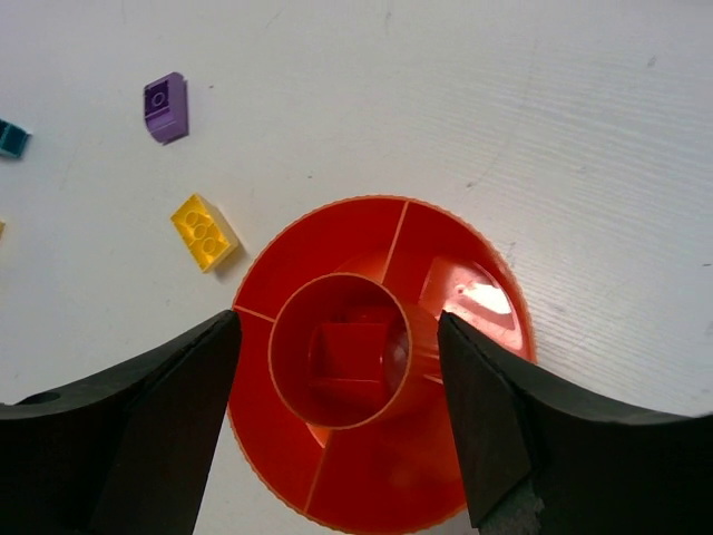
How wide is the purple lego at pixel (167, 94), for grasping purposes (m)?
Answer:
0.039
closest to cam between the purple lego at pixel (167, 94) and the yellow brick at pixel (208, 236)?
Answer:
yellow brick
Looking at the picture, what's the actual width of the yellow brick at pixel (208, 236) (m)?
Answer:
0.036
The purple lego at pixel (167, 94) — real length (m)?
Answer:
0.059
